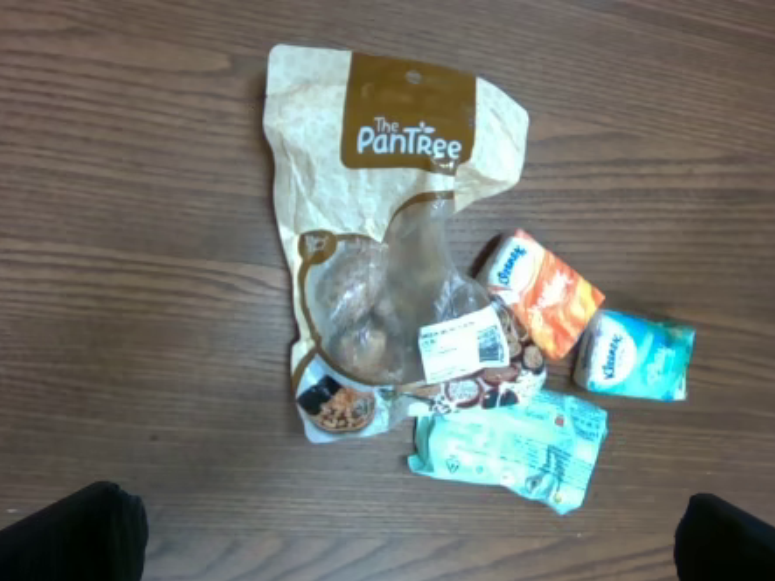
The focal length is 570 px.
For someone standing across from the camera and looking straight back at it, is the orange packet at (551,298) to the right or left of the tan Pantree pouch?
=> left
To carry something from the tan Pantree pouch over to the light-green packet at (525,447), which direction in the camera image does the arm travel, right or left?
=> right
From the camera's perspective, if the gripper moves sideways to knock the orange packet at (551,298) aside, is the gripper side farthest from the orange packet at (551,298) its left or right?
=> left
